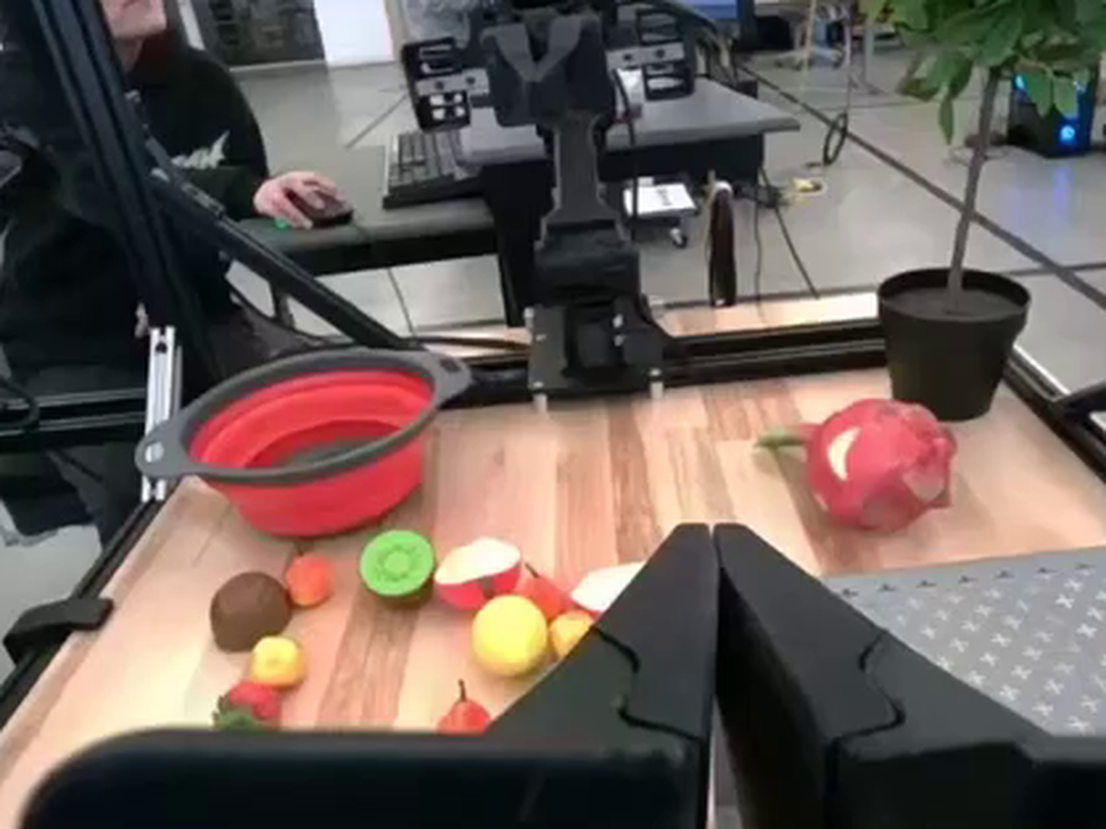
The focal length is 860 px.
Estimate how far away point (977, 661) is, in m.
0.301
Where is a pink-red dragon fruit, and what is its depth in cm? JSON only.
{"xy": [880, 463], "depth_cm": 53.4}
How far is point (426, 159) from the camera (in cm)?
128.3
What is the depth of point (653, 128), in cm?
123.0
